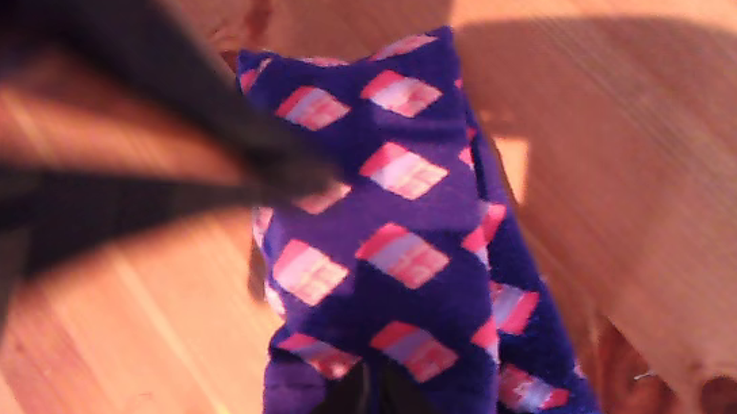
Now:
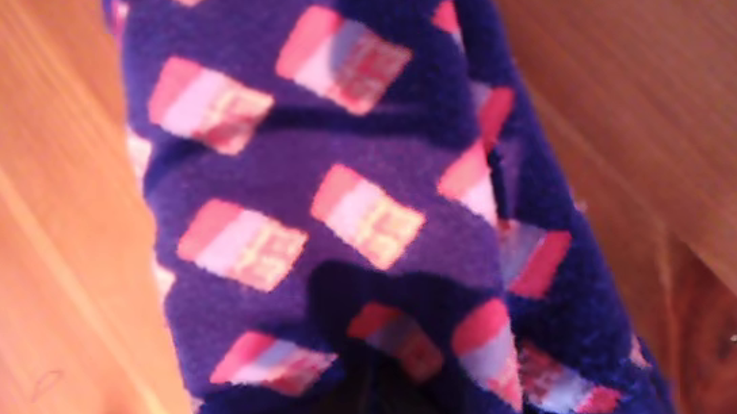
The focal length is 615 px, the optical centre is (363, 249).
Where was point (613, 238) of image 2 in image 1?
[561, 311]
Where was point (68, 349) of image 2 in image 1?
[158, 377]
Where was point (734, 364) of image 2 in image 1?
[637, 394]
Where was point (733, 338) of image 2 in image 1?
[636, 378]
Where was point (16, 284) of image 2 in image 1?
[117, 326]
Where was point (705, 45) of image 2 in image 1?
[618, 194]
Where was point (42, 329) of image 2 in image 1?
[137, 361]
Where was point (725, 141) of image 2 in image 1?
[630, 253]
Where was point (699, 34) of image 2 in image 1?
[615, 187]
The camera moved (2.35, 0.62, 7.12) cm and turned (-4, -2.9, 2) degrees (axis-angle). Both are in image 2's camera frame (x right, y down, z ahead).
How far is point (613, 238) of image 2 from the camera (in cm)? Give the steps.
Match in image 1: (561, 311)
Lens distortion: small
With the camera's turn undone = (561, 311) rotated by (4, 2.9, -2) degrees = (596, 261)
Shift in y = 261 − 238 = 23 px
Pixels from centre = 261 − 249 = 12 px
Depth = (focal length × move down − pixels from centre × move ahead) / shift = (615 × 0.62 − 12 × 7.12) / 23 = (381.3 − 85.44) / 23 = 295.86 / 23 = 12.9 cm
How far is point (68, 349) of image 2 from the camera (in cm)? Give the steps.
Match in image 1: (158, 377)
Lens distortion: small
With the camera's turn undone = (158, 377) rotated by (4, 2.9, -2) degrees = (198, 338)
Shift in x = 198 − 68 = 130 px
Pixels from centre = 198 − 363 = -165 px
Depth = (focal length × move right − pixels from centre × move ahead) / shift = (615 × 2.35 − (-165) × 7.12) / 130 = (1445.25 − (-1174.8)) / 130 = 2620.05 / 130 = 20.2 cm
